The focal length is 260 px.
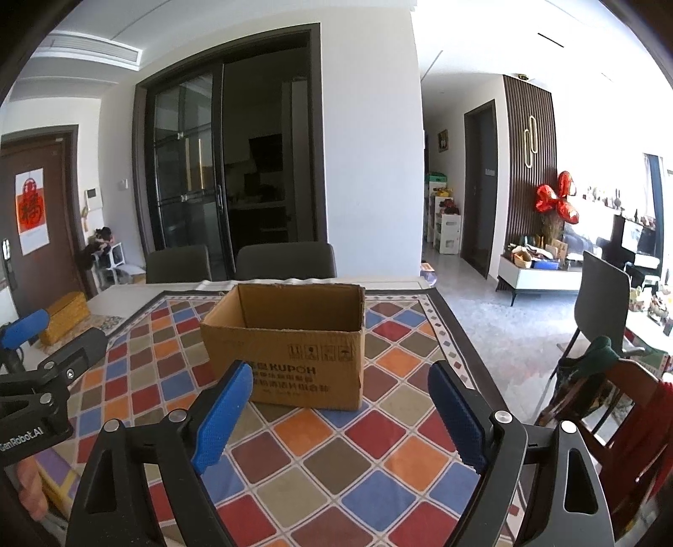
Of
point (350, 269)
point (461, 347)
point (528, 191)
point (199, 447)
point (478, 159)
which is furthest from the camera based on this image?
point (478, 159)

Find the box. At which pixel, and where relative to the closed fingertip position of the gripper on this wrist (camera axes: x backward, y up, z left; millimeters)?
[290,345], offset (-187, -33, 63)

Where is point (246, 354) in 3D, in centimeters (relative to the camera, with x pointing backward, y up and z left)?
(-33.2, -8.8, 12.9)

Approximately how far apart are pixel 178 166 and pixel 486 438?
2178 millimetres

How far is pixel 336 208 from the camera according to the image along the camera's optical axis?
4.925 ft

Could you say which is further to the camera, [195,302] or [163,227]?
[163,227]

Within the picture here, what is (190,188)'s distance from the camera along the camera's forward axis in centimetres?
160.0

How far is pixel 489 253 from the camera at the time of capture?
260.9 cm

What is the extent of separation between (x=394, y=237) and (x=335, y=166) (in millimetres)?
560

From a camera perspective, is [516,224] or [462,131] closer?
[516,224]

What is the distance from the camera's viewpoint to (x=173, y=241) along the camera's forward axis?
1781 mm

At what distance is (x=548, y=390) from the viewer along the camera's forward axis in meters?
1.14

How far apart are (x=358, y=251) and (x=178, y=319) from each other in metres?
1.18

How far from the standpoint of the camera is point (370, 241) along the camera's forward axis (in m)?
1.58

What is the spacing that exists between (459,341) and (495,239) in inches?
96.39

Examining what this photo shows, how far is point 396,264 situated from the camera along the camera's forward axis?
1.63 metres

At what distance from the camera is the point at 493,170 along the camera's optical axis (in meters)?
2.45

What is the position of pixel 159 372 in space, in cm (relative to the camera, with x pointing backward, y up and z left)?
(-42.9, -17.4, 38.0)
